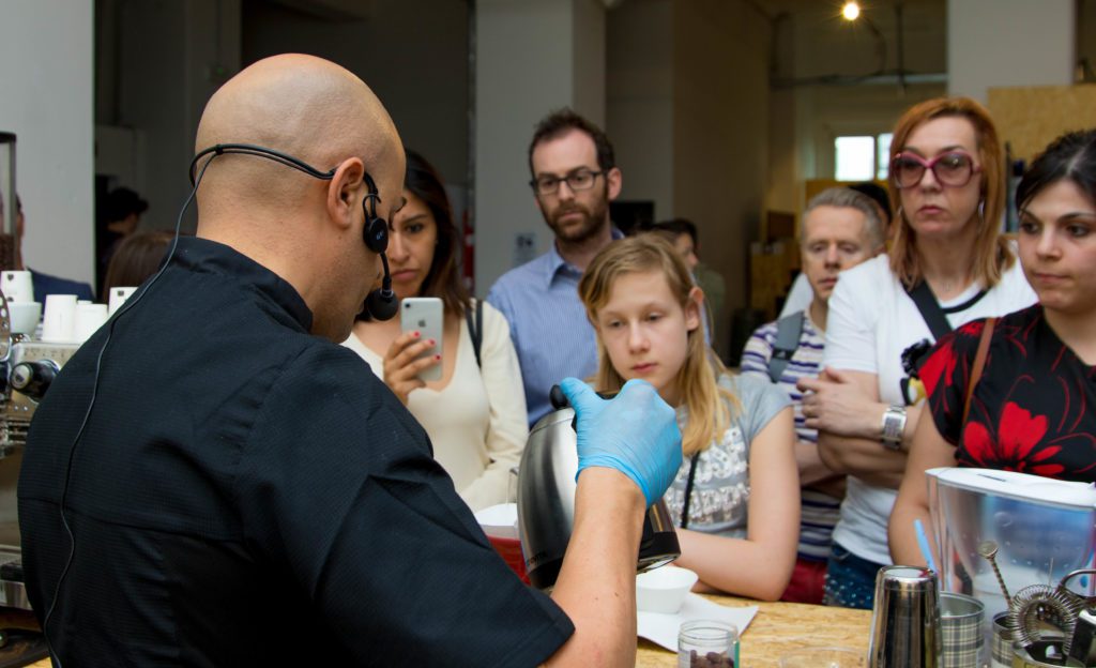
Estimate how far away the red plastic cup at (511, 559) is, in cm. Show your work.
Edge pixels: (489, 535), (529, 584)
True size ≈ 10.0 cm
Size in pixels = √((529 − 489)² + (584 − 535)²) = 63 px
Focal length ≈ 1000 px
Depth = focal length × true size ÷ size in pixels = 1000 × 10.0 ÷ 63 = 158.7 cm
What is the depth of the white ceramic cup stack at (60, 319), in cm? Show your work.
Edge pixels: (61, 294), (56, 343)
True size ≈ 8.2 cm
Size in pixels = √((61 − 56)² + (343 − 294)²) = 49 px
Depth = focal length × true size ÷ size in pixels = 1000 × 8.2 ÷ 49 = 167.3 cm
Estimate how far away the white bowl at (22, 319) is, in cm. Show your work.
Edge pixels: (31, 301), (31, 336)
True size ≈ 6.1 cm
Size in pixels = 336 − 301 = 35 px
Depth = focal length × true size ÷ size in pixels = 1000 × 6.1 ÷ 35 = 174.3 cm
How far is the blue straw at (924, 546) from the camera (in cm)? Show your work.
Edge pixels: (918, 519), (934, 572)
True size ≈ 8.4 cm
Size in pixels = √((934 − 918)² + (572 − 519)²) = 55 px
Depth = focal length × true size ÷ size in pixels = 1000 × 8.4 ÷ 55 = 152.7 cm
